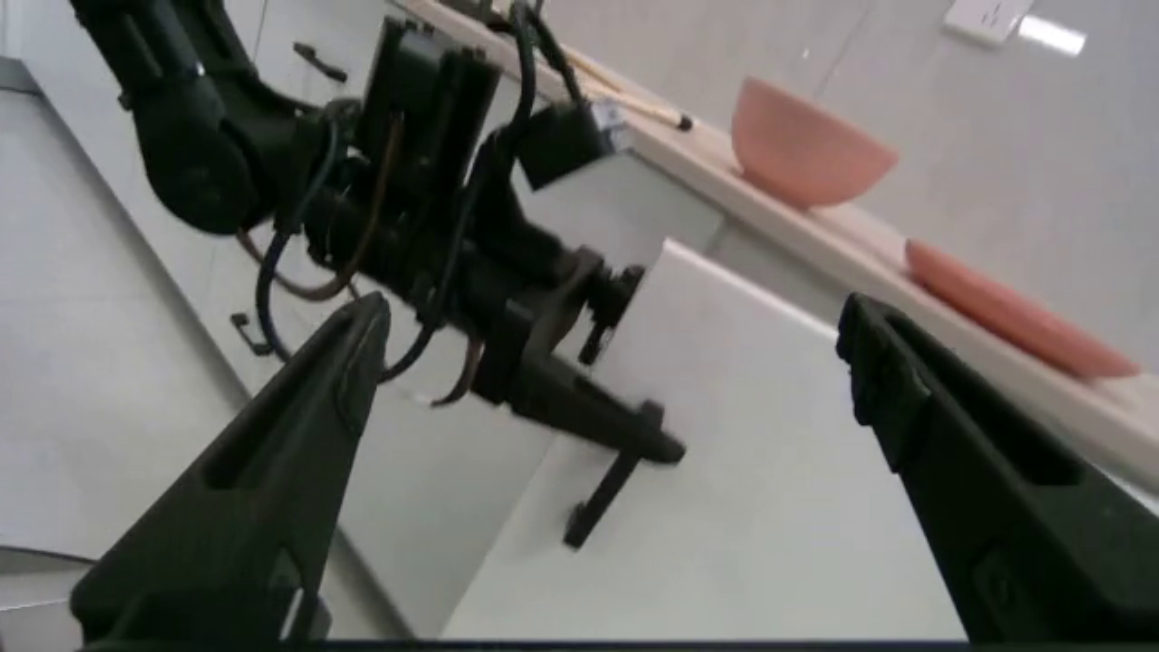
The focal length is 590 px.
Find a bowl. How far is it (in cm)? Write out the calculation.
Pixel: (810, 160)
Opposite edges: (734, 121), (867, 188)
Size in the image = sqrt((867 - 734)^2 + (188 - 121)^2) = 149 px
Physical size ≈ 12.3 cm
Depth = focal length * physical size / size in the image = 590 * 12.3 / 149 = 48.7 cm
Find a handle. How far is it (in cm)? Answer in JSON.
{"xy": [303, 51], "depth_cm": 82.0}
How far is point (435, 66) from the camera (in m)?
0.246
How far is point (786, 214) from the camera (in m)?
0.417
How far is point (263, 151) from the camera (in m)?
0.262
